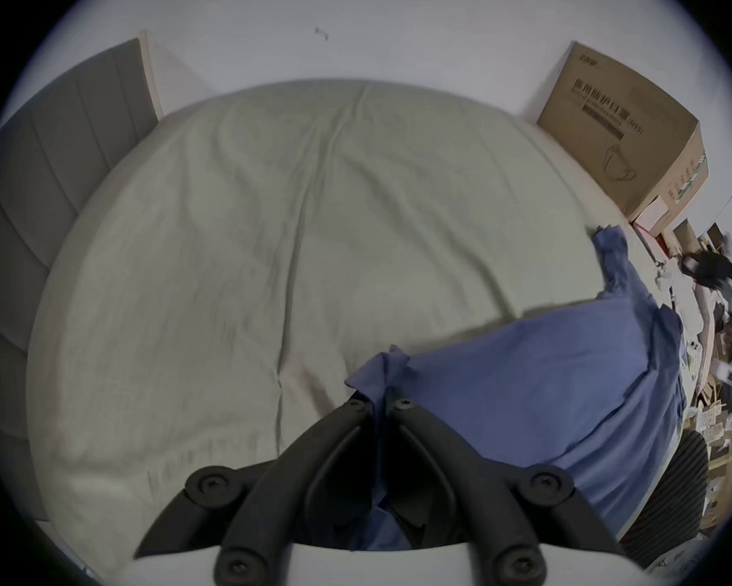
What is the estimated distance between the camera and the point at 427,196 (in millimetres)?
238

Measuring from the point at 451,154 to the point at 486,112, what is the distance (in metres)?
0.469

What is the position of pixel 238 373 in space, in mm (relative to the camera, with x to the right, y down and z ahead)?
(-86, 54, 136)

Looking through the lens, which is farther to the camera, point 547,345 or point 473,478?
point 547,345

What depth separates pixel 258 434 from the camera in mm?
120

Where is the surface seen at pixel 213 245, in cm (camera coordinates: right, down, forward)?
(-13.8, -4.2, 18.1)

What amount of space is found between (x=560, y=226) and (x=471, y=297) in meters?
0.239

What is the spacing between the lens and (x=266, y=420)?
0.411ft

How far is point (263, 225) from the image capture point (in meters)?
0.195

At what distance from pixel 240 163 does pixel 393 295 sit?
0.844ft

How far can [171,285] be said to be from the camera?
0.159 meters

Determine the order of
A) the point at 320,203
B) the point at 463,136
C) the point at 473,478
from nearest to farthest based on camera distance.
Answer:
the point at 473,478 → the point at 320,203 → the point at 463,136

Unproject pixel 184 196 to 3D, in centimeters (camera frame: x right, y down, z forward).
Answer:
(-21.9, -11.5, 21.1)

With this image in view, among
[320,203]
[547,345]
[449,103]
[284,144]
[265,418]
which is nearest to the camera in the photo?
[265,418]

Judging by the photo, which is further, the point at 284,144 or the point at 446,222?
the point at 284,144

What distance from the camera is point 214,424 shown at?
4.64 inches

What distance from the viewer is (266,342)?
14.9cm

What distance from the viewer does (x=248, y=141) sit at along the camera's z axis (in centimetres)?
27.4

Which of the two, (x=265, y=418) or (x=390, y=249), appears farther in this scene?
(x=390, y=249)

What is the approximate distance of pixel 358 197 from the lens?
0.223m

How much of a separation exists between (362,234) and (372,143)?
180mm

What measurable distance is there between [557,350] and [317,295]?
215 millimetres

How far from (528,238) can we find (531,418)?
20.0 cm
